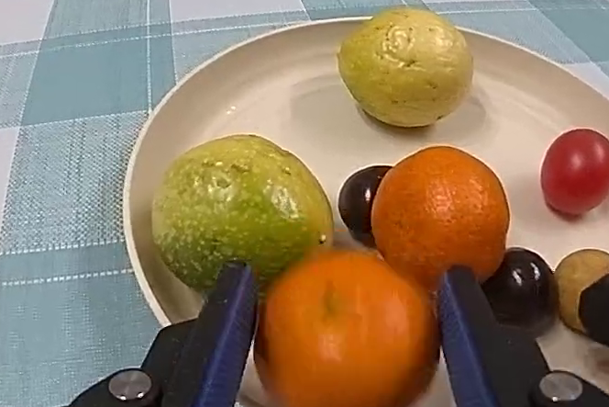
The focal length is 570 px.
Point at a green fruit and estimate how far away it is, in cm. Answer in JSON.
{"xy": [238, 212], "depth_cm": 13.8}
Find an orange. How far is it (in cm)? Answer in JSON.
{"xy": [348, 345], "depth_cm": 10.6}
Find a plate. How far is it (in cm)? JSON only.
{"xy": [271, 79], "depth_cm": 23.8}
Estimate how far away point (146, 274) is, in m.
0.14
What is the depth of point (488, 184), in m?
0.15
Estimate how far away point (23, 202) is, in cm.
18.8
